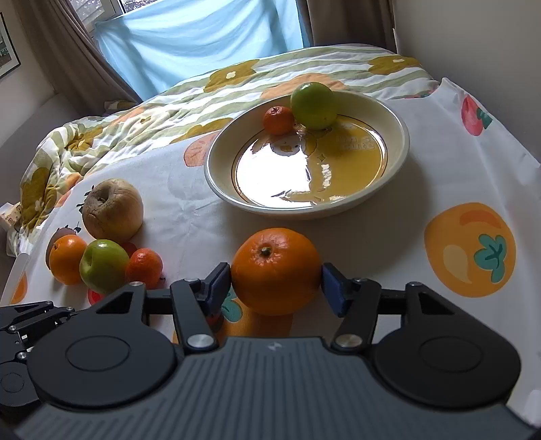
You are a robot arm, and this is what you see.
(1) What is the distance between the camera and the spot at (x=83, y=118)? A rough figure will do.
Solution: 47 inches
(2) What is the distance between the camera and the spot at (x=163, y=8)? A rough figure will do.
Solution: 42 inches
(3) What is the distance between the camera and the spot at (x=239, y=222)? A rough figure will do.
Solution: 9 inches
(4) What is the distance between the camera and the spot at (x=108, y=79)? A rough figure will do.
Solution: 50 inches
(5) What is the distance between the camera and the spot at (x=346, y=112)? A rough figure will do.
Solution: 11 inches
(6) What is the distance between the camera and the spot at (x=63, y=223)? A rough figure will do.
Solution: 13 inches
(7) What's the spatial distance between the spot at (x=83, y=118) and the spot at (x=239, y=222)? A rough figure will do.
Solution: 65 inches
